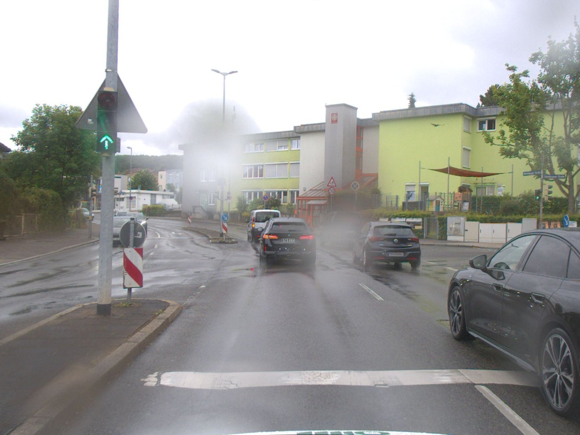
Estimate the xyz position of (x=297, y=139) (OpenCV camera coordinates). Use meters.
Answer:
(0.95, -9.12, 71.77)

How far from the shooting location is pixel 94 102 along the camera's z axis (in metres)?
8.43

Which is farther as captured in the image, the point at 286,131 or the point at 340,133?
the point at 286,131

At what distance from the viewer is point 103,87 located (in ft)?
27.6

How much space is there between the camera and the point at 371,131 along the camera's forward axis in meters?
62.3

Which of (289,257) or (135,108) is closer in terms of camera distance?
(135,108)

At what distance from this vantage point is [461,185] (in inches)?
2098

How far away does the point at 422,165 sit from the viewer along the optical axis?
182 feet

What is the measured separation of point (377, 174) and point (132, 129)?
54462mm

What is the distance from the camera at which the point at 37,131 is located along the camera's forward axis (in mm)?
40463

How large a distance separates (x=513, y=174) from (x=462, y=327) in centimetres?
4938

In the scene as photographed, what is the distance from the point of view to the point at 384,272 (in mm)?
17648

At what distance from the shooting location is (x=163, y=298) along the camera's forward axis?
932 cm

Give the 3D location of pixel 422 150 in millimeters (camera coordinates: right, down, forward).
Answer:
(12709, -6126, 55534)

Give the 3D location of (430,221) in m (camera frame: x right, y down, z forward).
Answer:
(9.18, 0.26, 37.79)

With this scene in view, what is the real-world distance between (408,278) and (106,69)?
922 cm

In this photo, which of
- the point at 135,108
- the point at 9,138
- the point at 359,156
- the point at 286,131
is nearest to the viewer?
the point at 135,108

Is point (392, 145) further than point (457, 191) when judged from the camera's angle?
Yes

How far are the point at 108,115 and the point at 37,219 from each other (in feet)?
95.7

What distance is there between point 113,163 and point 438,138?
4952 cm

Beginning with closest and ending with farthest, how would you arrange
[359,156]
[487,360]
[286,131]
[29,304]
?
[487,360], [29,304], [359,156], [286,131]

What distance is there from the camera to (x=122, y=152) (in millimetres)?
8519

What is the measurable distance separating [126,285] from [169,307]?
758 mm
